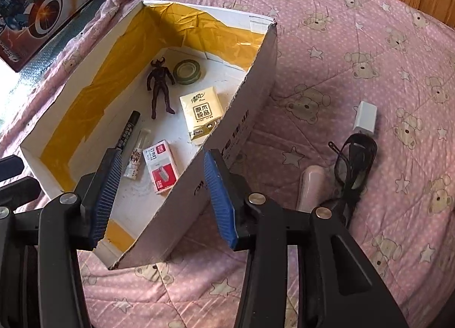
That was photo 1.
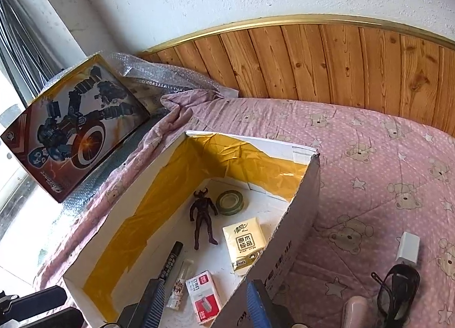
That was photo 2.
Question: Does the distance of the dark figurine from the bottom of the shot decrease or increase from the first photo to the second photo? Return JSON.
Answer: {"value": "decrease"}

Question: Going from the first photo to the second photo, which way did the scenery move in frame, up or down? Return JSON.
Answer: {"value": "down"}

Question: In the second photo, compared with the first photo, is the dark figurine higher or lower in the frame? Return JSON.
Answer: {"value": "lower"}

